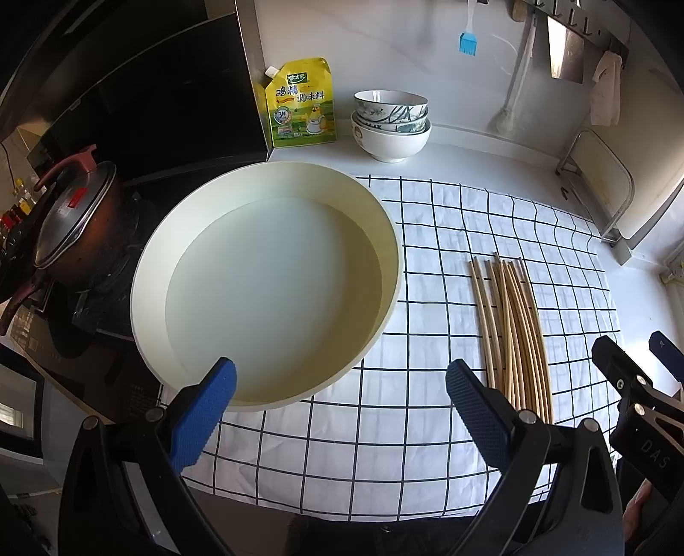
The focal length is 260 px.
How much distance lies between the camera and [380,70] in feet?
1.120

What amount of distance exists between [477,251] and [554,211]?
0.199m

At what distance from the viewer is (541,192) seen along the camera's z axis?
0.392 m

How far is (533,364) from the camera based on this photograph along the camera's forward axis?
0.237 m

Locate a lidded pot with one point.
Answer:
(73, 223)

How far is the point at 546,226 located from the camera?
0.331 m

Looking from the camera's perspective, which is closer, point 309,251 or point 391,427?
point 391,427

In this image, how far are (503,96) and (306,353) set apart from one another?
0.563m

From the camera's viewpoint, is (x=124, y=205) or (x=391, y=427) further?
(x=124, y=205)

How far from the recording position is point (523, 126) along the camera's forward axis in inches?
14.61

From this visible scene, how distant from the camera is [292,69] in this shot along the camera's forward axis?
0.340 m

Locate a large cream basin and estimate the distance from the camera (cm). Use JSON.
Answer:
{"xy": [265, 205], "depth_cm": 33.1}

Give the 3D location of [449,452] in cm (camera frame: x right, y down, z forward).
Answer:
(10.7, 16.4, 20.6)

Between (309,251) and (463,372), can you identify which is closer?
(463,372)

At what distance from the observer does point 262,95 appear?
0.357m

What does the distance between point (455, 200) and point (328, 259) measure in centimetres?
22.0

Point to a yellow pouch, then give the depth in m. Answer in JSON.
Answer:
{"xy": [302, 105], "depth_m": 0.393}

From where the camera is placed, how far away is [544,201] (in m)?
0.381

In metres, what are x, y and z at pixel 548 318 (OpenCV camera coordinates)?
(0.278, 0.042, 0.268)

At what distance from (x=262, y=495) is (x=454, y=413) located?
20.9cm
